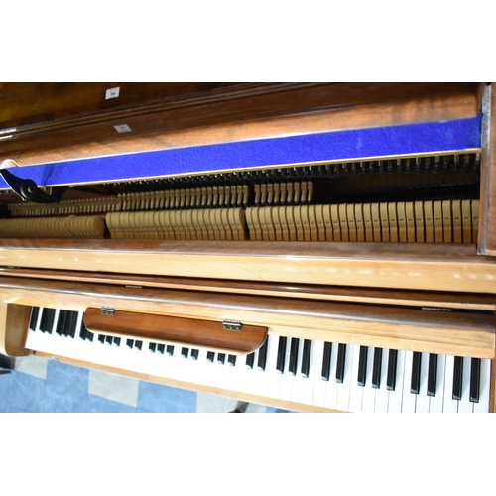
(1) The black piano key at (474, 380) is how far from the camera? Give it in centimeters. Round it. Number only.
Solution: 99
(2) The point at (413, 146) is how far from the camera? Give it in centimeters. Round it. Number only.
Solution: 79
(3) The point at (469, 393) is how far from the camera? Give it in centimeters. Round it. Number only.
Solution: 99
